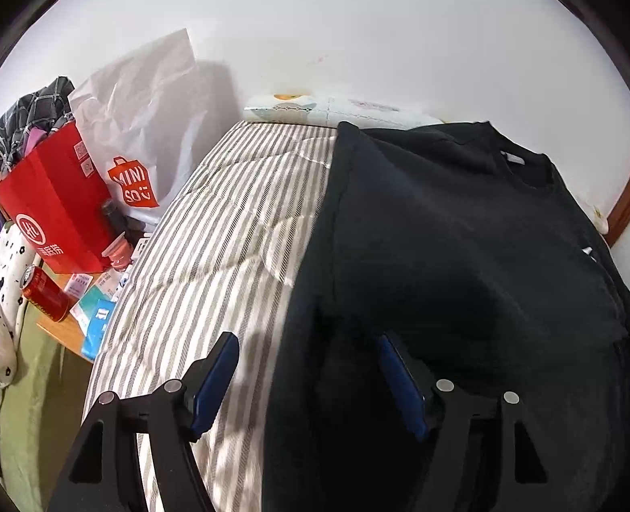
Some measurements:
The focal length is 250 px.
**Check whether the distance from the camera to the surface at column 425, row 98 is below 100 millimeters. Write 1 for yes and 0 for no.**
0

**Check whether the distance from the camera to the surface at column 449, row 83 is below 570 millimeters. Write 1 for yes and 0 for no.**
1

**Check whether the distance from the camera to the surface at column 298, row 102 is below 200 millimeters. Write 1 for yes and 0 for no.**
0

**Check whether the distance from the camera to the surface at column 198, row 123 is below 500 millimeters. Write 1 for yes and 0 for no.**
1

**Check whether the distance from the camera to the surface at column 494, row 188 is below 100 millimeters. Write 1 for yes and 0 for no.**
0

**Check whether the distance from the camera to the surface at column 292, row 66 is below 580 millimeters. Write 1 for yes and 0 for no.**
1

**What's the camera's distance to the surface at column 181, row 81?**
Approx. 234 millimeters

